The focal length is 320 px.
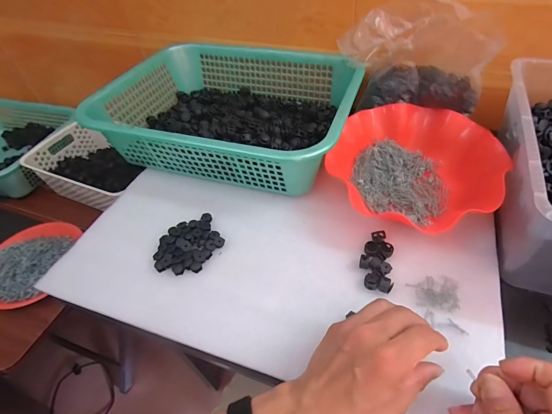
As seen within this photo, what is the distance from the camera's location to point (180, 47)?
0.639 metres

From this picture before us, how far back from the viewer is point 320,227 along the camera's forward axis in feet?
1.453

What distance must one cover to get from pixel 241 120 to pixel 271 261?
242 mm

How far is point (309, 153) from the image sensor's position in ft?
1.252

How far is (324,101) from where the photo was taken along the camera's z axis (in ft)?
1.979

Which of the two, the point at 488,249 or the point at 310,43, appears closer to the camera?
the point at 488,249

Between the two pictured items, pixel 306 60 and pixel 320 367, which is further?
pixel 306 60

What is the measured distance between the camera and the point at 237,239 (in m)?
0.430

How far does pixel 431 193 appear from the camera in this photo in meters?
0.436

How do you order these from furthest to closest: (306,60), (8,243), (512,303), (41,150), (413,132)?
(41,150) > (8,243) > (306,60) > (413,132) > (512,303)

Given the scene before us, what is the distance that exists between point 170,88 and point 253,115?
0.655 ft

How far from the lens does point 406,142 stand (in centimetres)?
48.8

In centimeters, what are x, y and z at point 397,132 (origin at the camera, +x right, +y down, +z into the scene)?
(18.9, -11.5, 49.0)

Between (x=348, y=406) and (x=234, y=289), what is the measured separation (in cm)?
18.9

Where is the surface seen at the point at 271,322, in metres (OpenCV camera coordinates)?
(-0.004, 0.128, 0.359)

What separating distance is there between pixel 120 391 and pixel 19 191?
2.071ft

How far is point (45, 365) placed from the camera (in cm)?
106.5

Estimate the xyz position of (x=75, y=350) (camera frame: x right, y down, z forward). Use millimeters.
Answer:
(-638, 461, 1089)

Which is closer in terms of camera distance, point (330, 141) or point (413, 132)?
point (330, 141)

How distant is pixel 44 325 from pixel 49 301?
43mm

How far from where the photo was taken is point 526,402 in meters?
0.231

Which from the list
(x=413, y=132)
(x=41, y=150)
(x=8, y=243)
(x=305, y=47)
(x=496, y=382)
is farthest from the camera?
(x=41, y=150)

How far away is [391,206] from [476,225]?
108 mm
